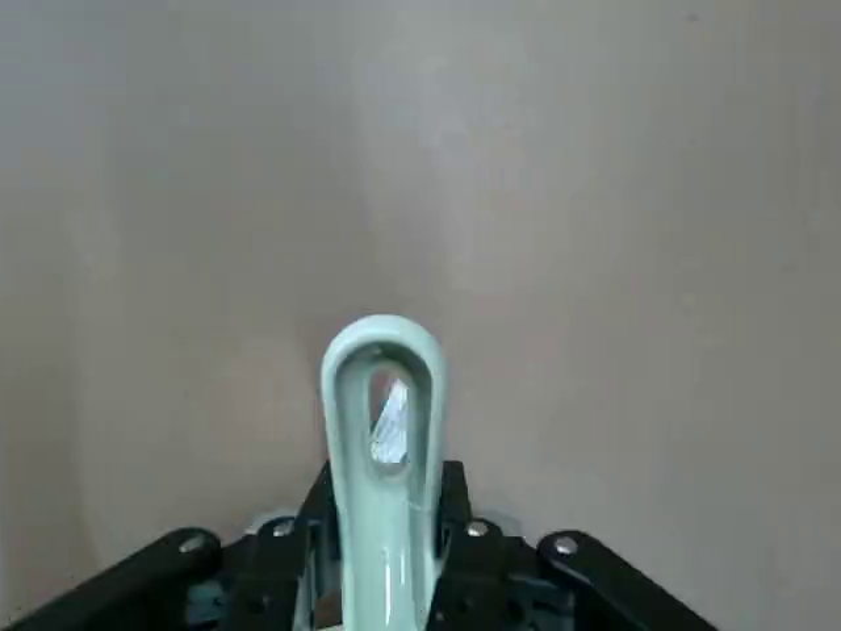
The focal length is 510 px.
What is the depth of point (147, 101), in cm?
21.6
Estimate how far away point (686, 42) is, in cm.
23.0
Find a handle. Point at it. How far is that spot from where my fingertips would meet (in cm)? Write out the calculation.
Where the fingertips would meet: at (395, 488), depth ~ 15.6 cm
Handle: at (386, 502), depth ~ 13.9 cm
Ahead = object depth - fingertip depth = 13.9 - 15.6 = -1.7 cm
Right of the fingertips ~ -0.2 cm
Down from the fingertips ~ -0.1 cm
Distance = sqrt(ahead**2 + right**2 + down**2) = sqrt((-1.7)**2 + (-0.2)**2 + (-0.1)**2) = 1.7 cm
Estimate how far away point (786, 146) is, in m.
0.235
